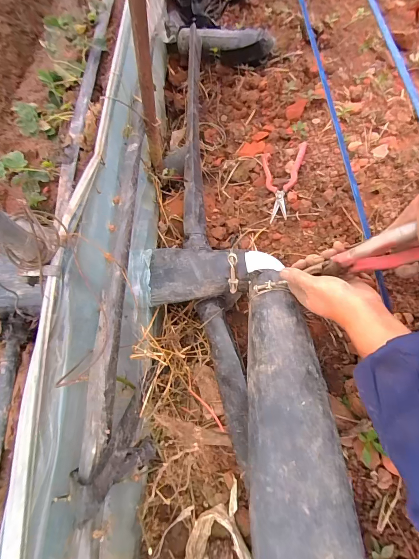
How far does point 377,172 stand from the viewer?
2.051 feet

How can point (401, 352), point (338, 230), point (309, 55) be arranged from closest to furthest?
point (401, 352) → point (338, 230) → point (309, 55)

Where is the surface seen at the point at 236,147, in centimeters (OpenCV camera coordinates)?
(7.0, -34.3, 79.0)

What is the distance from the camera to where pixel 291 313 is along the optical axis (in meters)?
0.442

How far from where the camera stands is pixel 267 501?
344 mm

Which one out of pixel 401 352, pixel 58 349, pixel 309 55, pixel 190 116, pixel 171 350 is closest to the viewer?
pixel 401 352

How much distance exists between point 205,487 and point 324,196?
1.906 feet

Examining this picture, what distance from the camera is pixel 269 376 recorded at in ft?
1.317

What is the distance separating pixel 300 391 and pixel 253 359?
3.06 inches

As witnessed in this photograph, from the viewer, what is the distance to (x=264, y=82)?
807 millimetres

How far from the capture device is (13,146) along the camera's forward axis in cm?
125.8

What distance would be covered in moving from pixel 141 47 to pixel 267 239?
40.5cm

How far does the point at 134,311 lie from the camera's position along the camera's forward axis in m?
0.517

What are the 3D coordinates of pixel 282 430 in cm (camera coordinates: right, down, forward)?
(8.9, 18.4, 36.9)

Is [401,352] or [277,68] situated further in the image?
[277,68]

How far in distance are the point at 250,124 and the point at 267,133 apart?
0.098 meters

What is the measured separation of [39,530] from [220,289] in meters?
0.371

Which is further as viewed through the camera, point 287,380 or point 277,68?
point 277,68

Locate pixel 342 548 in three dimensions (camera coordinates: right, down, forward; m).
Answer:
(0.136, 0.275, 0.310)

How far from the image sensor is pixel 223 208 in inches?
28.85

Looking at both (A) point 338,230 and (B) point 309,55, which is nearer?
(A) point 338,230

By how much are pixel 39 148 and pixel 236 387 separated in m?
1.256

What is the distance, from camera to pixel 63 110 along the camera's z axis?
91.8cm
